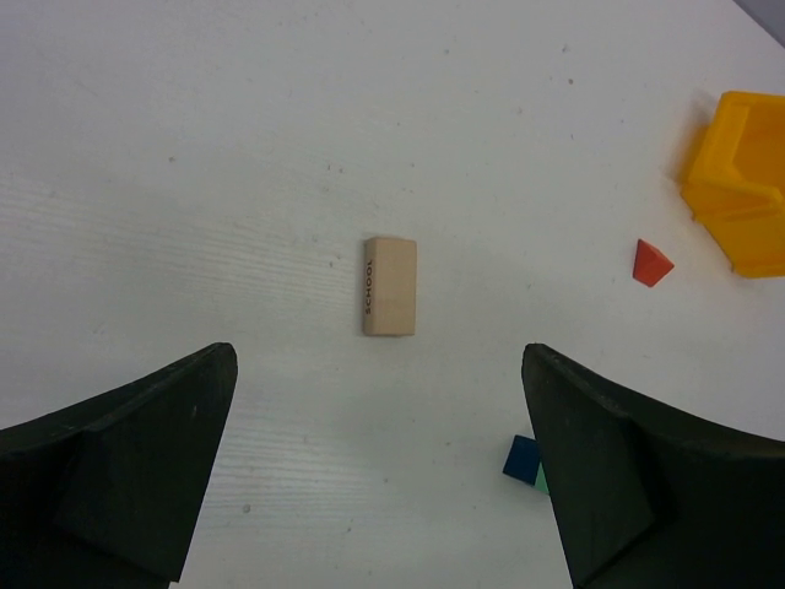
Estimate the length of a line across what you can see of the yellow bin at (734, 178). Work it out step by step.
Real span: about 18.0 cm
Edges: (733, 92), (733, 269)
Apparent span = 269 - 92 = 177 px
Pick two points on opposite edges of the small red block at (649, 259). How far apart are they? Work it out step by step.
Real span: about 3.2 cm
Edges: (634, 277), (659, 250)
Apparent span = sqrt((659 - 634)^2 + (277 - 250)^2) = 37 px
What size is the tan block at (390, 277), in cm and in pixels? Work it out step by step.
Real span: about 5.9 cm
Edges: (390, 238), (390, 335)
Apparent span = 335 - 238 = 97 px
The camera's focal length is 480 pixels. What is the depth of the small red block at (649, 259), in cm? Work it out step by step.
Distance = focal length * real span / apparent span = 480 * 3.2 / 37 = 41.5 cm
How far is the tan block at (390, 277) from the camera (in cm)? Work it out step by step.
Distance = focal length * real span / apparent span = 480 * 5.9 / 97 = 29.2 cm
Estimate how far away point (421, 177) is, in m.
0.322
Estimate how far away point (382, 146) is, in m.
0.308
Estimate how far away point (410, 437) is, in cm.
30.8
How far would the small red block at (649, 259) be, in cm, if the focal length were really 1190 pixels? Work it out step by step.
Distance = focal length * real span / apparent span = 1190 * 3.2 / 37 = 102.9 cm
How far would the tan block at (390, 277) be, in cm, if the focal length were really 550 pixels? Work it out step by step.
Distance = focal length * real span / apparent span = 550 * 5.9 / 97 = 33.5 cm
